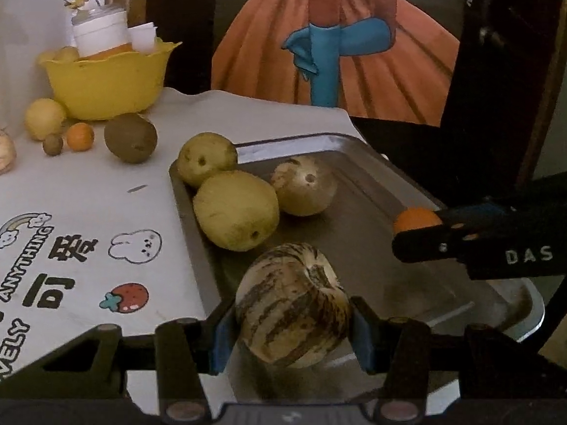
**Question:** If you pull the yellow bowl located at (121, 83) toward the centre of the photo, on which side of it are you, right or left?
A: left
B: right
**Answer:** B

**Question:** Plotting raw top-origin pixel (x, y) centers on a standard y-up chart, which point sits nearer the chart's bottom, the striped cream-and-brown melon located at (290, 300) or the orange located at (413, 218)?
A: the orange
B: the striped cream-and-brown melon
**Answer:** A

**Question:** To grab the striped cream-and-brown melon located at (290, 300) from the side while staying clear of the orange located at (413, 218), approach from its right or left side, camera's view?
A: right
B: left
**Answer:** B

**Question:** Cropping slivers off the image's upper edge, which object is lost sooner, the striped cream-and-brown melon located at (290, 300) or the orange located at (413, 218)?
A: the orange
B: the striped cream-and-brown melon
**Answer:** A

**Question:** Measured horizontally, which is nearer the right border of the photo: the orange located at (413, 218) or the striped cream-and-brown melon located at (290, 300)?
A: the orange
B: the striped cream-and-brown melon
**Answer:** A

